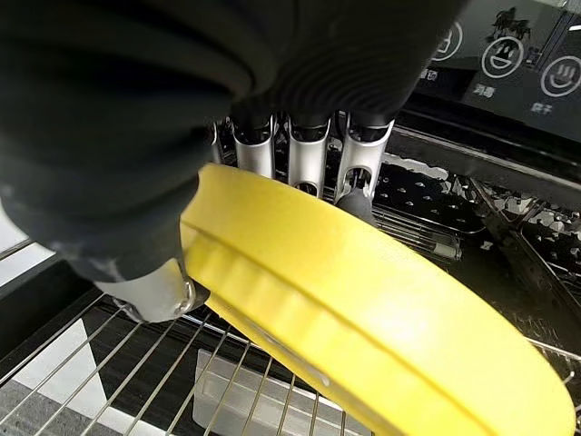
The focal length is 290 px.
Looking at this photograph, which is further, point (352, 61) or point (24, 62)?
point (352, 61)

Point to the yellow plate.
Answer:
(381, 327)

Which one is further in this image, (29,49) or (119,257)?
(119,257)

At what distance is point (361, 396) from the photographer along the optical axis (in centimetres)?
7.2

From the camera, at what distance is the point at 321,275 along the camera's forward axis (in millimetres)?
77

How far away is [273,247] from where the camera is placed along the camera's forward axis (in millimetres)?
80

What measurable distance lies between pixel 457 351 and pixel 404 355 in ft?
0.043

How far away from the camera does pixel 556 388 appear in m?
0.078

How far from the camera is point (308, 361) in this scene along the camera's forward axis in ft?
0.269

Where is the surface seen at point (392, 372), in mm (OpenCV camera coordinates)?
(28, 35, 70)

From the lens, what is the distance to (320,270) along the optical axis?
77 mm

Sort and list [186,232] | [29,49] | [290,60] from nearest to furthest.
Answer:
1. [29,49]
2. [290,60]
3. [186,232]

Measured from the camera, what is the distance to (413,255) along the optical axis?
7.4cm

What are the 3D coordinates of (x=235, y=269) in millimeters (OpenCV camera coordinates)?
(-13, 12, 86)

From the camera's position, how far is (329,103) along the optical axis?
8.6 cm

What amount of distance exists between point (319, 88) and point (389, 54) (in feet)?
0.064

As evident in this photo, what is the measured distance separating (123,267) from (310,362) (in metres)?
0.056
